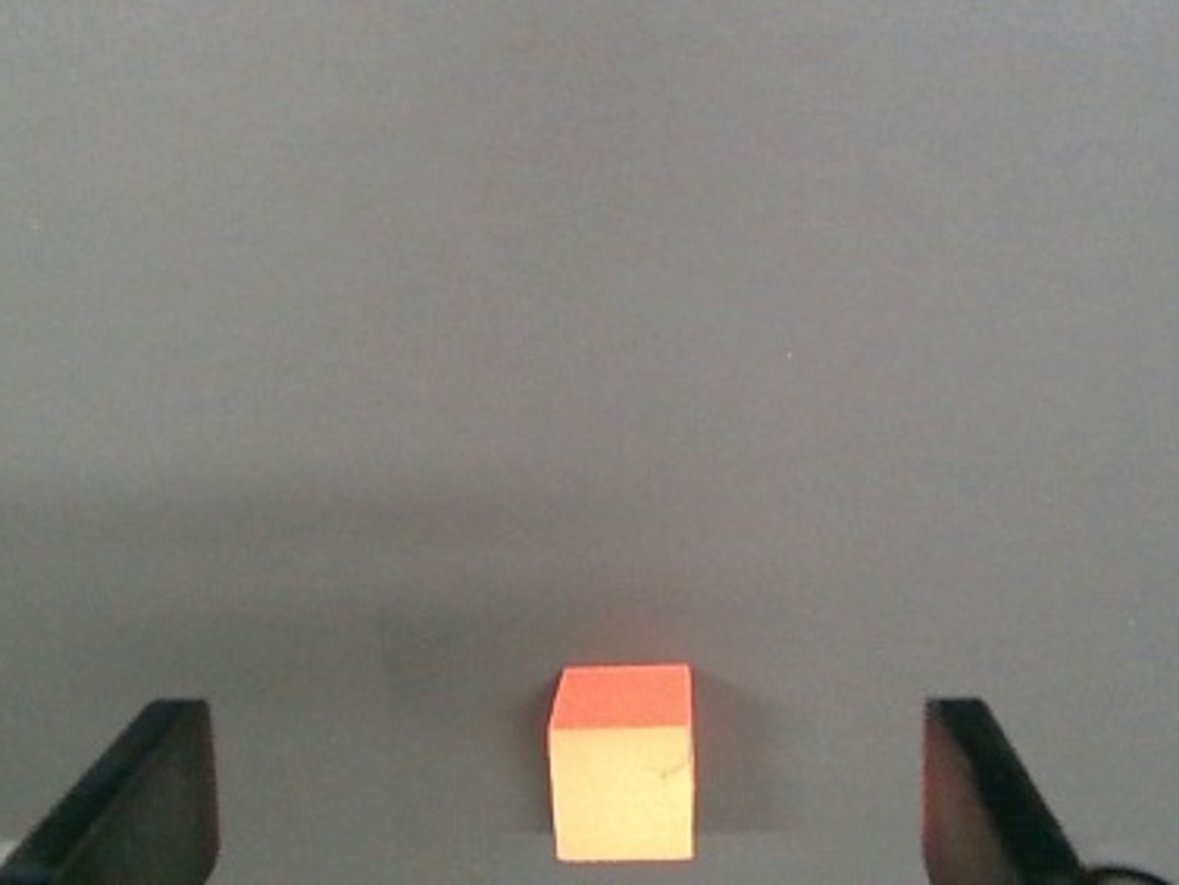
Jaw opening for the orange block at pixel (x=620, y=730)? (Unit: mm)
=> 62 millimetres
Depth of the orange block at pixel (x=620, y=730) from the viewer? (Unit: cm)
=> 52.9 centimetres
